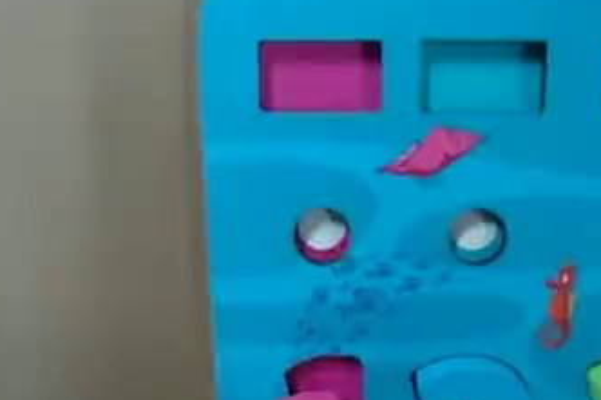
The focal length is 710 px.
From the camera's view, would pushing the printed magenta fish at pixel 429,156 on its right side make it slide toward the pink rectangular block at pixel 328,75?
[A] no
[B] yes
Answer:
[B]
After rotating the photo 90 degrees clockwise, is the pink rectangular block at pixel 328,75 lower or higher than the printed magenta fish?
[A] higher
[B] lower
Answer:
[A]
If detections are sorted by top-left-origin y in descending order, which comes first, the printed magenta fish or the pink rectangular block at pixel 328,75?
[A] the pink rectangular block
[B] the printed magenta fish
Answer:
[B]
